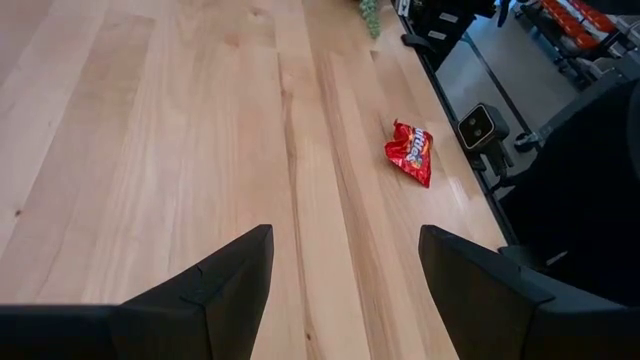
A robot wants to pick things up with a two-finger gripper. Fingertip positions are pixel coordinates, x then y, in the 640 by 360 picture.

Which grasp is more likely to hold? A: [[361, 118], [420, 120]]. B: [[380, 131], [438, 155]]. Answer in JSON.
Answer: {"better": "B", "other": "misses"}

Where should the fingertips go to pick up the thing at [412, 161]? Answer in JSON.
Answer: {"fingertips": [[374, 145], [435, 144]]}

